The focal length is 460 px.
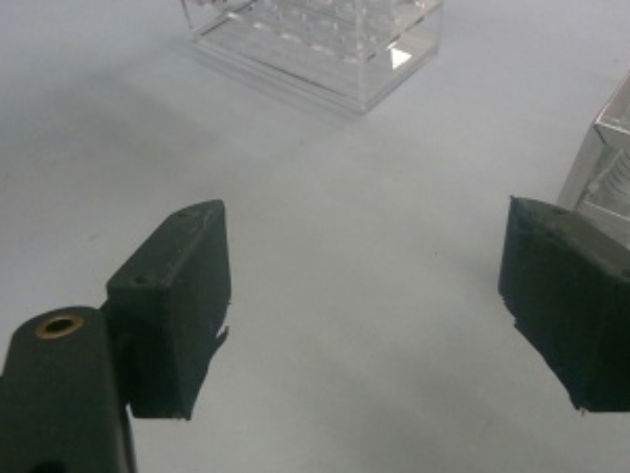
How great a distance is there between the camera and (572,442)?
0.142m

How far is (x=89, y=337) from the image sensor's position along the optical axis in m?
0.067

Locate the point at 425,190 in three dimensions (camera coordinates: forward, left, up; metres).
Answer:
(0.217, -0.053, 0.022)

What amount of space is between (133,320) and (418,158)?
0.607 ft

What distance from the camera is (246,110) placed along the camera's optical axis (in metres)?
0.269

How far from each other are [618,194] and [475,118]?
0.114m

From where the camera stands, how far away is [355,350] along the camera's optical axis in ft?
0.557

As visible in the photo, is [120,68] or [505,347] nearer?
[505,347]

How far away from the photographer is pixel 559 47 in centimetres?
28.2

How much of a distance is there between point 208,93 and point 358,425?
21.5 cm

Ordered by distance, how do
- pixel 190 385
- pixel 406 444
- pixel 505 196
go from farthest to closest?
pixel 505 196 > pixel 406 444 > pixel 190 385

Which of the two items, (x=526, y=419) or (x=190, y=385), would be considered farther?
(x=526, y=419)

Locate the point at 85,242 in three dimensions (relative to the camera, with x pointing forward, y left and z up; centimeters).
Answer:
(21.6, 10.7, -0.3)

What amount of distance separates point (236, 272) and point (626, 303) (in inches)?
6.00

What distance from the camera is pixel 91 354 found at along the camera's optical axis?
0.064 meters

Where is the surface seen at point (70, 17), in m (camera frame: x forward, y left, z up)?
(0.364, 0.192, 0.172)

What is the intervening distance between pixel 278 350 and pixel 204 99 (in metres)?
0.173

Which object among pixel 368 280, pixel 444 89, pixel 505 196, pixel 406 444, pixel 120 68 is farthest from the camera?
pixel 120 68

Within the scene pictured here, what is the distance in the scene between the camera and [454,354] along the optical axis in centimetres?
16.5

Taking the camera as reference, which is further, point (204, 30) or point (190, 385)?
point (204, 30)

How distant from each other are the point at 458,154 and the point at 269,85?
0.125 metres

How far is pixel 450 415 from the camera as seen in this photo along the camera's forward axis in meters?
0.152

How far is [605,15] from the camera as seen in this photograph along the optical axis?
0.301 metres
